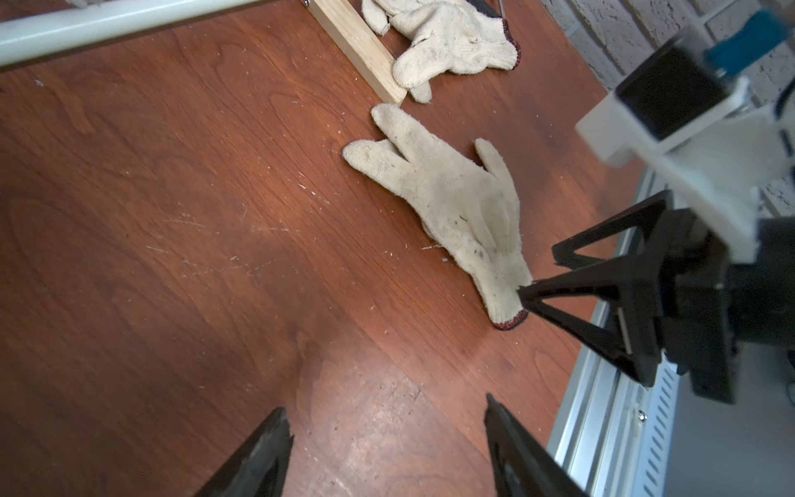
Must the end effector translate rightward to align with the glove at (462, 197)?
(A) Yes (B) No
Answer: A
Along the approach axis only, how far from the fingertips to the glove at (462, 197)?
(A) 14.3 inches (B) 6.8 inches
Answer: B
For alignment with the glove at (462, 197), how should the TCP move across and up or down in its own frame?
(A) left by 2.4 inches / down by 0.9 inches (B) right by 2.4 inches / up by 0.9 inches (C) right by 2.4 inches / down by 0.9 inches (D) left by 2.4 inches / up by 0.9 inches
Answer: B
